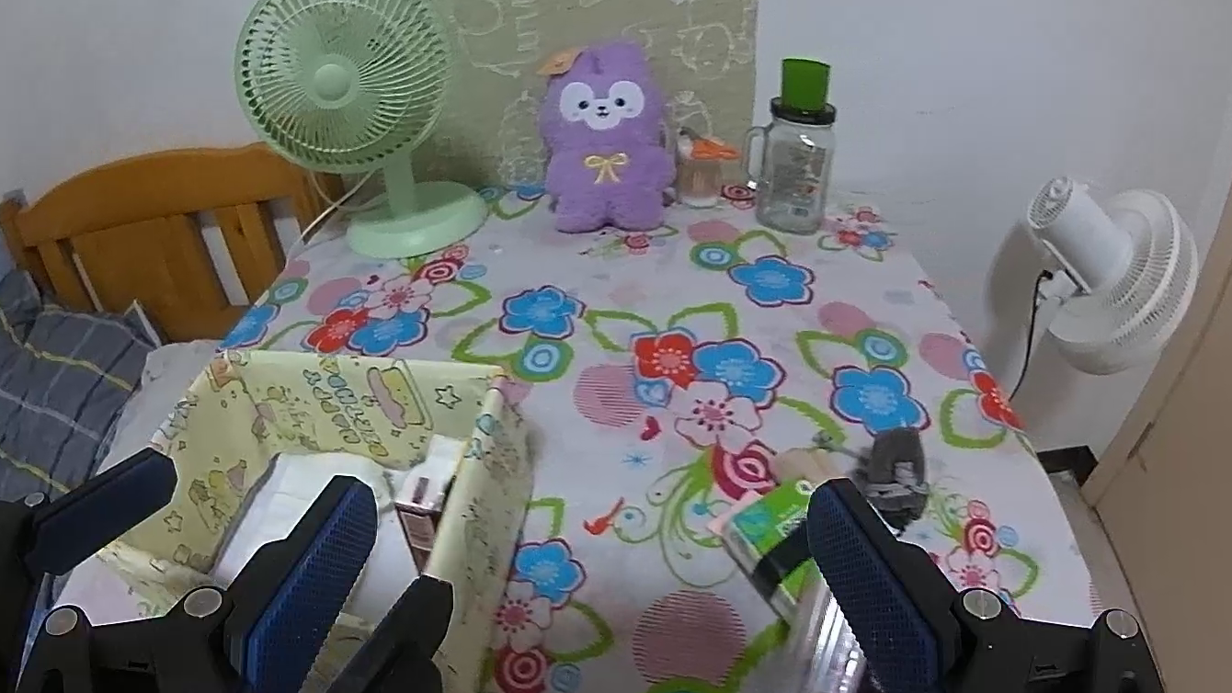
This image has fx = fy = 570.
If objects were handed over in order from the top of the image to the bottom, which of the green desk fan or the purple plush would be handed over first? The green desk fan
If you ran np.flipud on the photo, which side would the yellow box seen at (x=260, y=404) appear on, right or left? Left
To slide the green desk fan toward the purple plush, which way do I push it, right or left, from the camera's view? Right
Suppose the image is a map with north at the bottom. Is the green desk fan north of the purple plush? No
